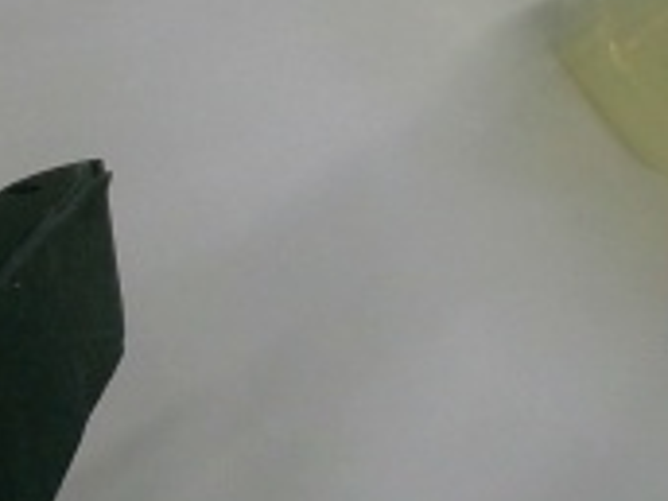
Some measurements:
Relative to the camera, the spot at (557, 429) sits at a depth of 7 in.
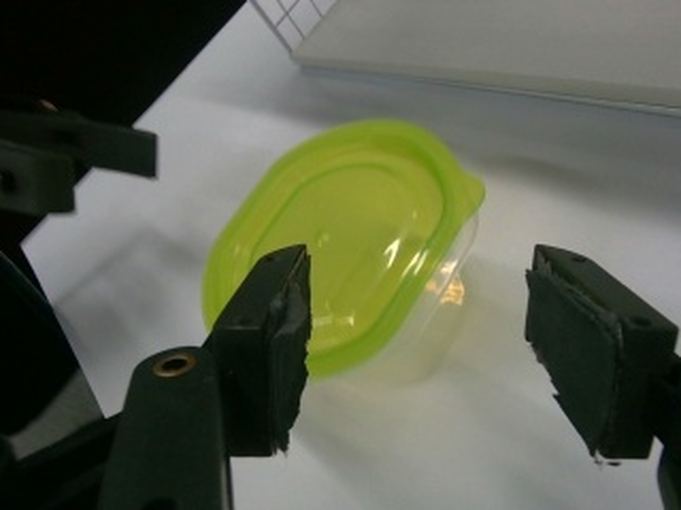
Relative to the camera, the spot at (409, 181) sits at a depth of 6 in.
